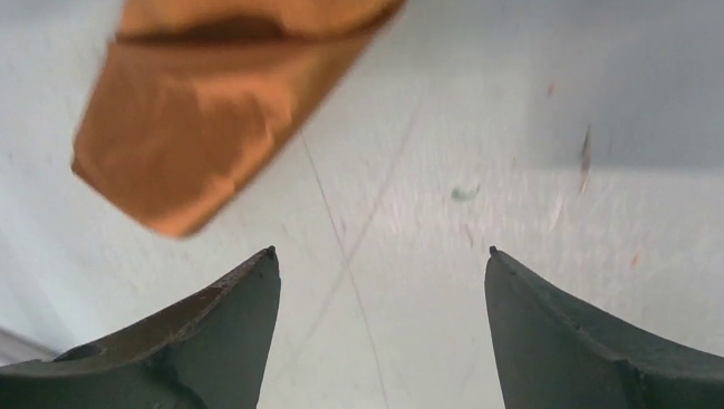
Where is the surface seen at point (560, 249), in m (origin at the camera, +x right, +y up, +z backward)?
(0.073, -0.016, -0.172)

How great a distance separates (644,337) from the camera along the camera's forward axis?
0.081 m

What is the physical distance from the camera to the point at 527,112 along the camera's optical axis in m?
0.153

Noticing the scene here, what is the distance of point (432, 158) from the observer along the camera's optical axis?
18.1 centimetres

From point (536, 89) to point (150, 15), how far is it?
152 mm

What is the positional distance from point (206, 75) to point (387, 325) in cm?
14.5

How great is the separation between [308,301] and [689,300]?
0.596ft

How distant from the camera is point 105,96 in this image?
8.96 inches

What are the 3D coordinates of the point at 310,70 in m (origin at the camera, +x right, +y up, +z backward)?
(-0.017, 0.046, -0.165)

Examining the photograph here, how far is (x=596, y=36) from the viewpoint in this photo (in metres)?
0.132

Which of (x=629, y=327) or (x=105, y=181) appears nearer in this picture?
(x=629, y=327)

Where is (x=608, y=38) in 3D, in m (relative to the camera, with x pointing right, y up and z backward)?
(0.069, 0.047, -0.131)

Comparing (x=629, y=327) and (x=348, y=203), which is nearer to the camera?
(x=629, y=327)

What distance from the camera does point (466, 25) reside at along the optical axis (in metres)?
0.150

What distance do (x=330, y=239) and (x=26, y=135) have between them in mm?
253

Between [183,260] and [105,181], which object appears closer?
[105,181]

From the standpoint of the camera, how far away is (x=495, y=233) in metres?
0.183

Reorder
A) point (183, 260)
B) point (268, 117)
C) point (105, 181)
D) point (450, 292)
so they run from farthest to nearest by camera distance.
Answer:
point (183, 260), point (105, 181), point (450, 292), point (268, 117)

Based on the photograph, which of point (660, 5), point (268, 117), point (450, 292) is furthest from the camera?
point (450, 292)

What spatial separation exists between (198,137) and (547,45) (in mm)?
145

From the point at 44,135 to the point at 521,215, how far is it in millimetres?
317

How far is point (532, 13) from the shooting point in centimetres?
13.8

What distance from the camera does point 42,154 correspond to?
0.345m
